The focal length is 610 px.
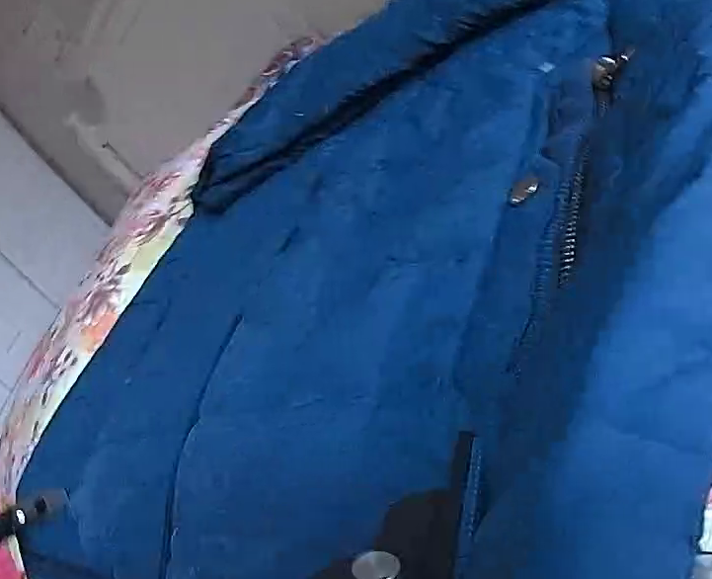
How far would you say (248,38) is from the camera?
1.586 meters

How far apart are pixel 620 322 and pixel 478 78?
24.0 cm

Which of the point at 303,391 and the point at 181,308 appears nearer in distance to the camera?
the point at 303,391

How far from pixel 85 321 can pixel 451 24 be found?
516 millimetres

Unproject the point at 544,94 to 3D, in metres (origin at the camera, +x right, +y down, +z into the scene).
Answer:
(0.078, -0.085, 0.243)

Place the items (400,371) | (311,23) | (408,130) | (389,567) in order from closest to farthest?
(389,567) < (400,371) < (408,130) < (311,23)

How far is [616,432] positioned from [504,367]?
0.230ft

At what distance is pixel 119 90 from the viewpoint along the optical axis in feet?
6.307

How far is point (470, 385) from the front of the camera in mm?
157

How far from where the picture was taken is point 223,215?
0.521 meters

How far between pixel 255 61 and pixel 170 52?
31.7 cm

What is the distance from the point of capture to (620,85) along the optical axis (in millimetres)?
200

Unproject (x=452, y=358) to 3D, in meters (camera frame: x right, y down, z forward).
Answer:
(0.027, 0.019, 0.169)

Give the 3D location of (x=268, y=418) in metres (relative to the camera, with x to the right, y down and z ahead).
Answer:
(-0.033, 0.046, 0.218)

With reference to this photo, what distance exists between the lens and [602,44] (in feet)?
0.788

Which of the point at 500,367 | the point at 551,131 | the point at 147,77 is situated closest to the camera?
the point at 500,367

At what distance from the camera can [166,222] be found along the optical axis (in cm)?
72.1

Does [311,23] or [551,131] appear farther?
[311,23]

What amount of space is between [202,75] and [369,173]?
1609mm

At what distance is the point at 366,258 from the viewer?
0.247 metres

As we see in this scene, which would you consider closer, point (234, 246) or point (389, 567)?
point (389, 567)

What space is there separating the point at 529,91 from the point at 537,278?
12.6 cm

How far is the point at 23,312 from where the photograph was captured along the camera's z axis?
228.0cm
